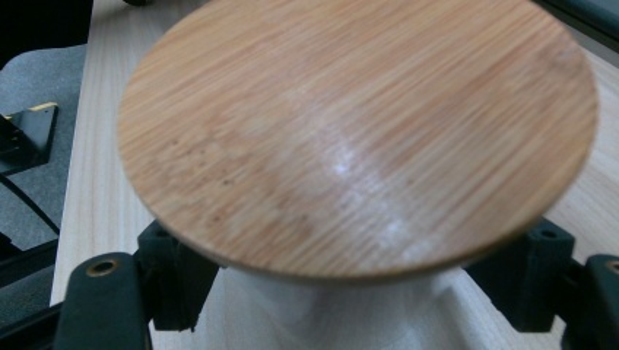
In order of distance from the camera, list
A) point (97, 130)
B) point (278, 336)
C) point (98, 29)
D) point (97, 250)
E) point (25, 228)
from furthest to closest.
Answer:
point (25, 228)
point (98, 29)
point (97, 130)
point (97, 250)
point (278, 336)

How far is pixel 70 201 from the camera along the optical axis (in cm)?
14.8

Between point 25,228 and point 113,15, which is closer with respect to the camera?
point 113,15

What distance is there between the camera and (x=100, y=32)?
0.239 metres

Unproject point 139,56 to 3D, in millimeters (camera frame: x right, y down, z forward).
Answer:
(-115, -82, 214)

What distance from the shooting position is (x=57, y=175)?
1.056m

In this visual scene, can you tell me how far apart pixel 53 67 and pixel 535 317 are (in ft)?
6.316

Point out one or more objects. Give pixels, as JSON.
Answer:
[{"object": "lid", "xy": [358, 131]}]

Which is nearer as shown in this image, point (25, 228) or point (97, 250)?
point (97, 250)

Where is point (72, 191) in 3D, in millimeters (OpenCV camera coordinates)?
(-114, 8, 152)

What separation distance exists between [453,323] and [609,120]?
122 mm

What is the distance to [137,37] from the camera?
0.750ft

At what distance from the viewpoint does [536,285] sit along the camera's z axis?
0.062 metres

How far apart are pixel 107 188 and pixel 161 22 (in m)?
0.150

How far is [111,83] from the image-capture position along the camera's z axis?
199mm

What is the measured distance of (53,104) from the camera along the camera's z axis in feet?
4.205

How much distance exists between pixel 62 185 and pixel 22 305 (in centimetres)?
102.9

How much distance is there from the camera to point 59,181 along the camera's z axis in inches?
40.87
